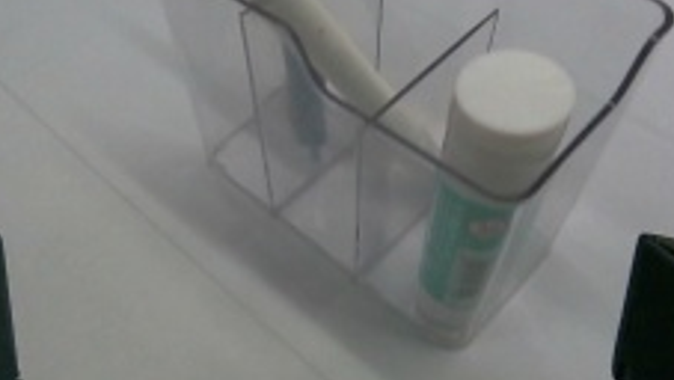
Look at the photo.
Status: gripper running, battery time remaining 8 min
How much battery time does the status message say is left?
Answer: The status message says 8 minutes of battery time remain.
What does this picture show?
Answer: It shows a see-through compartment box on a pale surface, holding a tube with a green label and a few other items.
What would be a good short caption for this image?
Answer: Clear divided organizer holding a white-capped tube
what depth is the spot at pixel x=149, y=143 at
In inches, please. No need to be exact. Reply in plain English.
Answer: 11 in, roughly.
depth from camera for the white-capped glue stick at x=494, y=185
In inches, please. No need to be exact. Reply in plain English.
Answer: Looks like 6 in.
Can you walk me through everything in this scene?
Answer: A clear plastic organizer with dividers sits on a pale surface. It holds a white-capped tube with a green label, a slanting white stick and something bluish in another compartment. Dark shapes, probably the gripper's fingers, poke in at the left and right edges.
